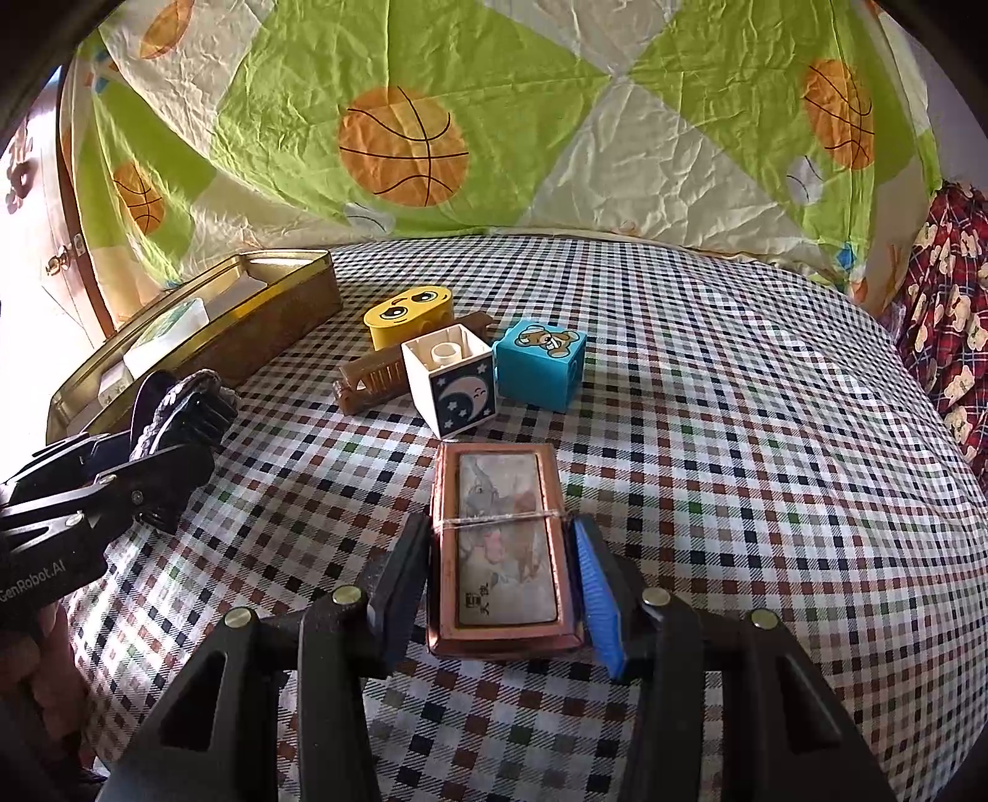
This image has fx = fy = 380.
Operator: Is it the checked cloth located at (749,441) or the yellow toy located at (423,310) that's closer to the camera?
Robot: The checked cloth is in front.
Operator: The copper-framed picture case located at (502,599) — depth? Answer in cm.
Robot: Roughly 9.5 cm.
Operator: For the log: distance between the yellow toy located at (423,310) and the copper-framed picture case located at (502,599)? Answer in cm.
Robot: Straight line: 17.0 cm.
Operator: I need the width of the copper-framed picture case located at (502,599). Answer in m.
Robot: I'd estimate 0.038 m.
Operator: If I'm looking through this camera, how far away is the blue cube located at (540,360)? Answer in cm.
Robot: Close to 17.4 cm.
